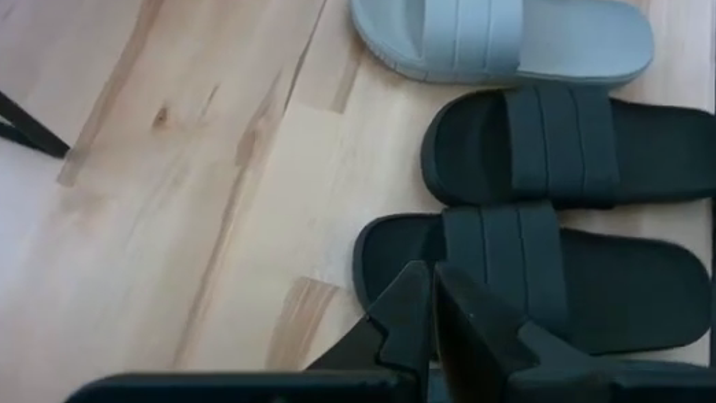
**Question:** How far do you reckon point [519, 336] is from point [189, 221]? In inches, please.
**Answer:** 11.5 inches.

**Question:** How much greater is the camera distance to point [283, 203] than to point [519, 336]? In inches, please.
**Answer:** 10.3 inches.

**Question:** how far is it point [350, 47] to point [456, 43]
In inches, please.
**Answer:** 3.5 inches.

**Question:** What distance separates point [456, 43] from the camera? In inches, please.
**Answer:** 12.7 inches.

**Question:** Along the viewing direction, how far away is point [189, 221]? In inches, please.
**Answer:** 12.6 inches.

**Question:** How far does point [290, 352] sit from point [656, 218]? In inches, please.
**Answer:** 11.8 inches.

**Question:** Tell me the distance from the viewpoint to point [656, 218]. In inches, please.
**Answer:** 13.3 inches.

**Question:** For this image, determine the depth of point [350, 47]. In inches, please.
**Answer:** 14.4 inches.

